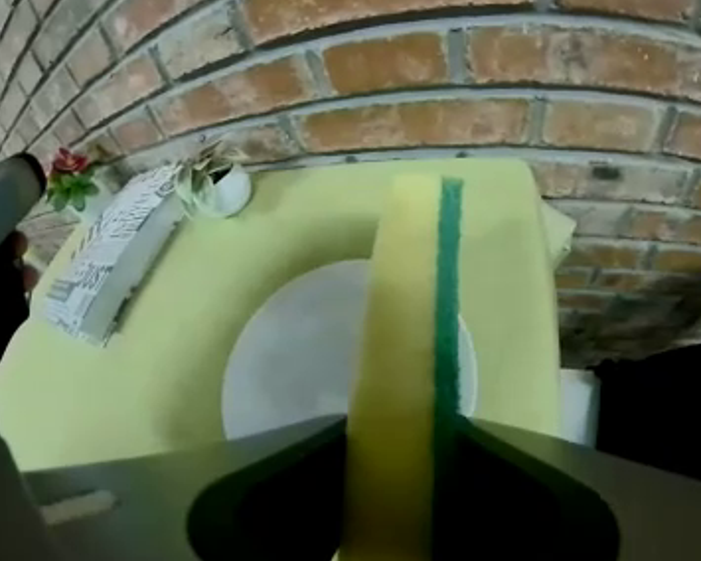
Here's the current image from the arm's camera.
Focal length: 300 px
1. the point at (506, 319) or the point at (255, 105) nearer to camera
The point at (506, 319)
2. Taking 60 centimetres as the threshold, is the point at (283, 109) beyond it from the camera? True or false?
False
3. If I'm looking through this camera, how far away is the point at (617, 283)?
Roughly 32.0 centimetres
4. how far is it the point at (283, 109) to the point at (478, 168)
Roughly 20.2 centimetres
5. the point at (352, 159) further from lens than the point at (478, 168)
True or false?
True
